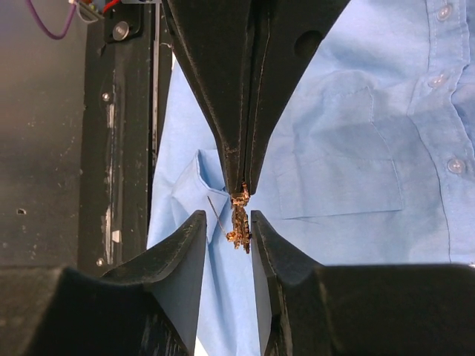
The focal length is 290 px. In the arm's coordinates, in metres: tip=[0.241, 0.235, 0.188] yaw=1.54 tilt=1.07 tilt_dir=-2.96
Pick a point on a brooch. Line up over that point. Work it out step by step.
Brooch: pixel (240, 221)
Where the gripper would land: (290, 221)
Error right in the picture ≈ 0.010 m (measured in the arm's xy plane; from this camera angle, the point appears left of the landing spot)
Error up in the picture ≈ -0.002 m
Picture right, in the arm's axes = (cos(yaw), sin(yaw)) = (cos(1.54), sin(1.54)) = (0.031, 1.000)
Picture up, in the arm's axes = (-sin(yaw), cos(yaw)) = (-1.000, 0.031)
Move = error right · picture right + error up · picture up = 0.010 · (0.031, 1.000) + (-0.002) · (-1.000, 0.031) = (0.002, 0.010) m
Goal = tip + move = (0.241, 0.235) + (0.002, 0.010) = (0.243, 0.245) m
Distance to move = √(0.002² + 0.010²) = 0.010 m
Lined up before the move (within 0.02 m)? 0.010 < 0.02, so yes
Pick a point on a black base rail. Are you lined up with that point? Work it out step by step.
Black base rail: pixel (95, 163)
Where the gripper would land: (290, 221)
Error right in the picture ≈ -0.287 m
Error up in the picture ≈ 0.089 m
Picture right, in the arm's axes = (cos(yaw), sin(yaw)) = (cos(1.54), sin(1.54)) = (0.031, 1.000)
Picture up, in the arm's axes = (-sin(yaw), cos(yaw)) = (-1.000, 0.031)
Move = error right · picture right + error up · picture up = -0.287 · (0.031, 1.000) + 0.089 · (-1.000, 0.031) = (-0.098, -0.284) m
Goal = tip + move = (0.241, 0.235) + (-0.098, -0.284) = (0.143, -0.049) m
Distance to move = √((-0.098)² + (-0.284)²) = 0.300 m
Lined up (within 0.02 m)? 0.300 ≥ 0.02, so no
